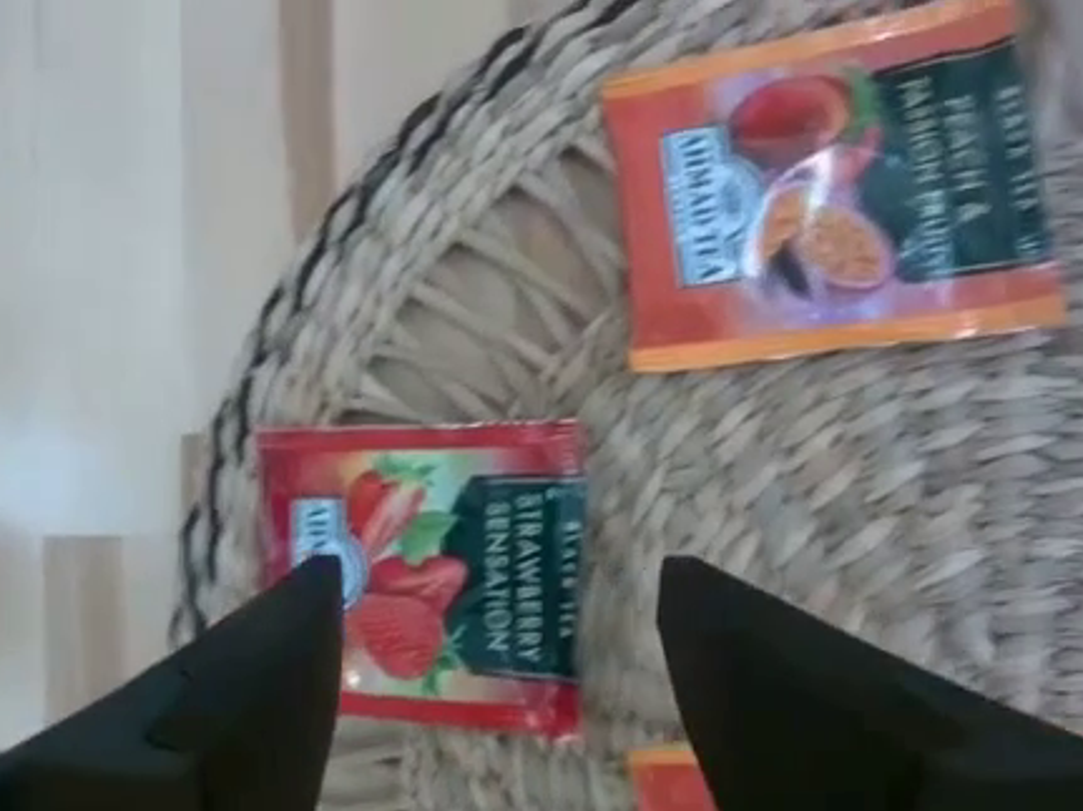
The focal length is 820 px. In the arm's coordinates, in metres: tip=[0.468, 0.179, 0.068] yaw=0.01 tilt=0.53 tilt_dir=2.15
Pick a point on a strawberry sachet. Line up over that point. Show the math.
Strawberry sachet: pixel (435, 603)
Where the gripper would land: (563, 555)
Offset right in the image ≈ -0.027 m
Offset up in the image ≈ -0.011 m
Image right, in the arm's axes = (cos(yaw), sin(yaw)) = (cos(0.01), sin(0.01)) = (1.000, 0.010)
Image up, in the arm's axes = (-sin(yaw), cos(yaw)) = (-0.010, 1.000)
Move = offset right × image right + offset up × image up = -0.027 × (1.000, 0.010) + (-0.011) × (-0.010, 1.000) = (-0.027, -0.011) m
Goal = tip + move = (0.468, 0.179) + (-0.027, -0.011) = (0.441, 0.168) m
Length of the move = √((-0.027)² + (-0.011)²) = 0.029 m
Already lined up (within 0.02 m)? 0.029 ≥ 0.02, so no
